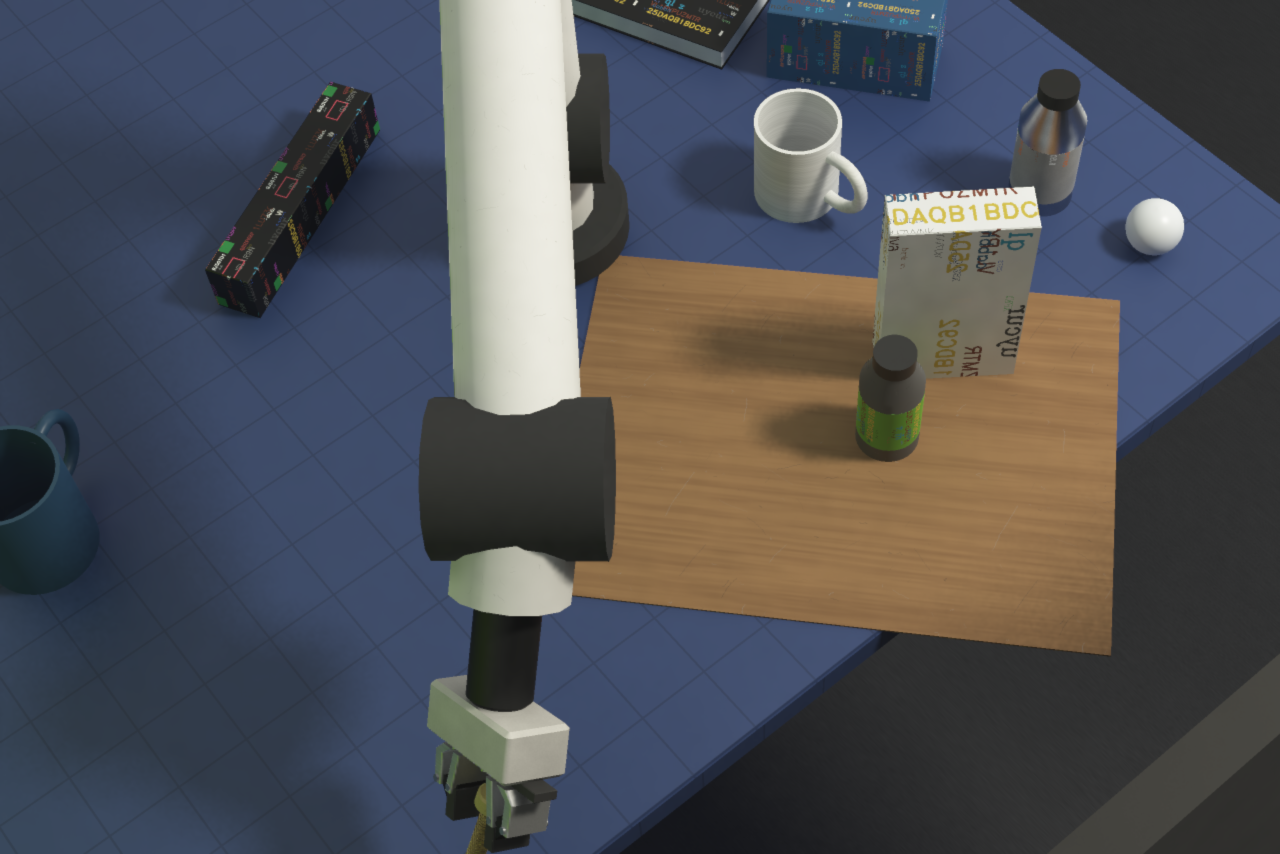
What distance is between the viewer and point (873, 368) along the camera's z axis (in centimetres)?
133.3

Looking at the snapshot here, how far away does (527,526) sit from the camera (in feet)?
3.52

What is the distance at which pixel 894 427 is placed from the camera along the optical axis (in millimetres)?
1360

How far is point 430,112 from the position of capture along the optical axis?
63.25 inches

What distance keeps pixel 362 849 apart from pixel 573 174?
0.49m

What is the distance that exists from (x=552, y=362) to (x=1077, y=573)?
0.45 metres

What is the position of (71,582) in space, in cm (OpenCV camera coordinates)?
(-40.1, 11.0, 137.9)

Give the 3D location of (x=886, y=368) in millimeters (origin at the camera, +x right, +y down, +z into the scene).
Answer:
(166, -39, 1317)

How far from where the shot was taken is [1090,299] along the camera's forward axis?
57.76 inches

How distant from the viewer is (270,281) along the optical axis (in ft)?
4.91

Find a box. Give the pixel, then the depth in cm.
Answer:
(293, 200), 150.3 cm

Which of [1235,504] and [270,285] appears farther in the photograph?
[1235,504]

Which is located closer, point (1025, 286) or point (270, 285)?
point (1025, 286)

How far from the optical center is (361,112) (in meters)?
1.55

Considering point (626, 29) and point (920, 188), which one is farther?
point (626, 29)

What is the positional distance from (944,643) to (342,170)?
110.4 cm

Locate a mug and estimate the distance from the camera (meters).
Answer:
(803, 173), 1.475 meters

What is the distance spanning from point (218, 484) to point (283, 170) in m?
0.26

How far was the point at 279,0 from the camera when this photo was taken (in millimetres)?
1686
